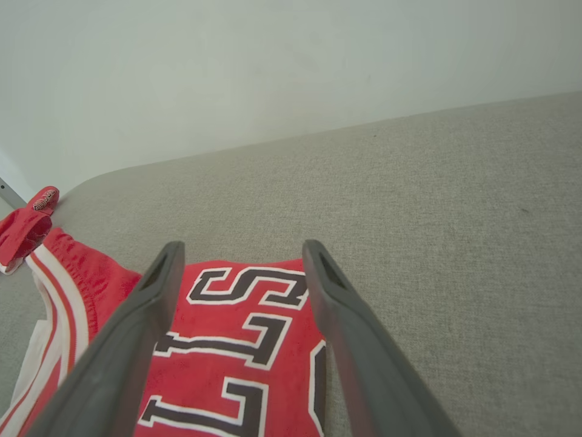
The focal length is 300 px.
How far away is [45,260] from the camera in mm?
177

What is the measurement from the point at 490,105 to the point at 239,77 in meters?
0.368

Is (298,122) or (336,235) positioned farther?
(298,122)

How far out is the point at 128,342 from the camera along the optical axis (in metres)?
0.064

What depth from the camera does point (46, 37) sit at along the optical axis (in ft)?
1.737

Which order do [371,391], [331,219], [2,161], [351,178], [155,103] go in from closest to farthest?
[371,391] < [331,219] < [351,178] < [155,103] < [2,161]

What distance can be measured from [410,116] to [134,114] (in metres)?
0.555

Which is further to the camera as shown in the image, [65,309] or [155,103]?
[155,103]

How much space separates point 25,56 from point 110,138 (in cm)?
24.3

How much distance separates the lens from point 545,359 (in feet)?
0.443

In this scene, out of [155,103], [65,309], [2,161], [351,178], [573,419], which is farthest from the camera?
[2,161]

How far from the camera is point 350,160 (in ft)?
0.952

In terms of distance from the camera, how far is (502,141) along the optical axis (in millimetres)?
249

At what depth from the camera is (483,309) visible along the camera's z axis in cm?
15.6

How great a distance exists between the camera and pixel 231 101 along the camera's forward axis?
1.764ft

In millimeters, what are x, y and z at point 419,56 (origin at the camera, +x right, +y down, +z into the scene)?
(175, -221, 425)

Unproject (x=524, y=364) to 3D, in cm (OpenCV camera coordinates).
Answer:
(9.9, 6.2, 13.6)

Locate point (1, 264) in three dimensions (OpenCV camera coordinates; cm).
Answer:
(-36.4, 5.9, 32.8)

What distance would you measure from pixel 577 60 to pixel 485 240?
0.374 meters

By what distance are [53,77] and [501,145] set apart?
813 millimetres

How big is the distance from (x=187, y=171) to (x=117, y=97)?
1.207 feet

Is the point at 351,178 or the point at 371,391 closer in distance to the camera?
the point at 371,391

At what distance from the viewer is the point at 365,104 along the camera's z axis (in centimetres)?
48.9
